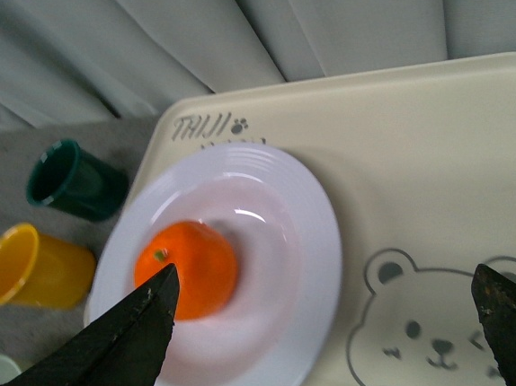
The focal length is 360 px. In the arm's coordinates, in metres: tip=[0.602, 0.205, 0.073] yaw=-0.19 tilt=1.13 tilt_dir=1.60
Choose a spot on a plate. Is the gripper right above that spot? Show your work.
Plate: pixel (248, 353)
Where the gripper would land: (405, 352)
Gap right in the picture ≈ -0.109 m
Gap up in the picture ≈ 0.005 m
Picture right, in the arm's axes = (cos(yaw), sin(yaw)) = (cos(-0.19), sin(-0.19)) = (0.982, -0.189)
Picture up, in the arm's axes = (-sin(yaw), cos(yaw)) = (0.189, 0.982)
Move = gap right · picture right + gap up · picture up = -0.109 · (0.982, -0.189) + 0.005 · (0.189, 0.982) = (-0.106, 0.026) m
Goal = tip + move = (0.602, 0.205) + (-0.106, 0.026) = (0.496, 0.231) m
Length of the move = √((-0.106)² + 0.026²) = 0.109 m
Lined up (within 0.02 m)? 0.109 ≥ 0.02, so no
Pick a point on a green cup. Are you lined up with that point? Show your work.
Green cup: pixel (70, 180)
Where the gripper would land: (405, 352)
Gap right in the picture ≈ -0.290 m
Gap up in the picture ≈ 0.164 m
Picture right, in the arm's axes = (cos(yaw), sin(yaw)) = (cos(-0.19), sin(-0.19)) = (0.982, -0.189)
Picture up, in the arm's axes = (-sin(yaw), cos(yaw)) = (0.189, 0.982)
Move = gap right · picture right + gap up · picture up = -0.290 · (0.982, -0.189) + 0.164 · (0.189, 0.982) = (-0.254, 0.216) m
Goal = tip + move = (0.602, 0.205) + (-0.254, 0.216) = (0.348, 0.421) m
Length of the move = √((-0.254)² + 0.216²) = 0.333 m
Lined up (within 0.02 m)? 0.333 ≥ 0.02, so no
